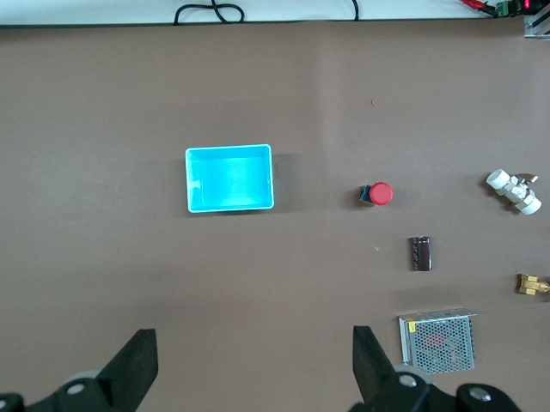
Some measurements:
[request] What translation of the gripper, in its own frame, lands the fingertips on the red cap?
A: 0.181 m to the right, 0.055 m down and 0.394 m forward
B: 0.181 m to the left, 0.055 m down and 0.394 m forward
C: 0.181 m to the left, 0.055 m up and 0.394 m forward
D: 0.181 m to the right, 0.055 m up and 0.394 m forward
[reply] D
